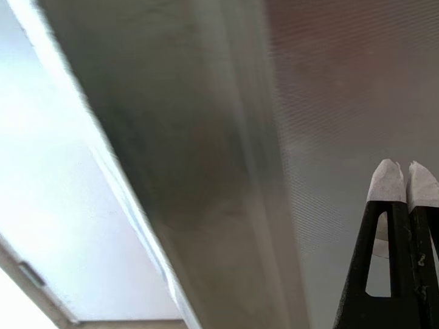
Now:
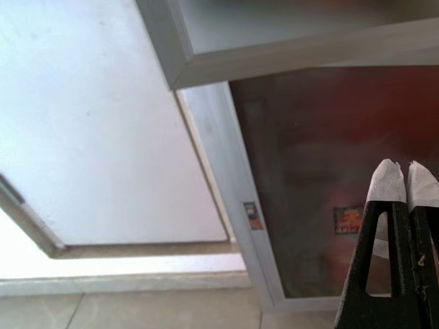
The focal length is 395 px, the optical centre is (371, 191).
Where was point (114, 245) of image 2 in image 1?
[126, 321]
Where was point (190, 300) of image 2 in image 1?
out of view
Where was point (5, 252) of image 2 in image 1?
[23, 328]
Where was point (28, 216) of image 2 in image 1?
[47, 296]
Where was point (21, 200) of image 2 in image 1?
[42, 283]
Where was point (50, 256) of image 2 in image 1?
out of view
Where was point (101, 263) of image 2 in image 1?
out of view
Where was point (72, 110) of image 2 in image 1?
[95, 210]
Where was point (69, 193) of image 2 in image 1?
[86, 277]
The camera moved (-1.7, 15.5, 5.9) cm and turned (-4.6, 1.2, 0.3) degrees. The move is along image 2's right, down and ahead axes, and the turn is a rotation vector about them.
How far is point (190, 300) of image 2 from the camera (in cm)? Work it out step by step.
In image 1: out of view, so can't triangulate
Depth by eye ≈ 130.9 cm
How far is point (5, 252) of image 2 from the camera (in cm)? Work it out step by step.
In image 1: (23, 328)
Lens distortion: too large to triangulate
Depth by eye ≈ 116.4 cm
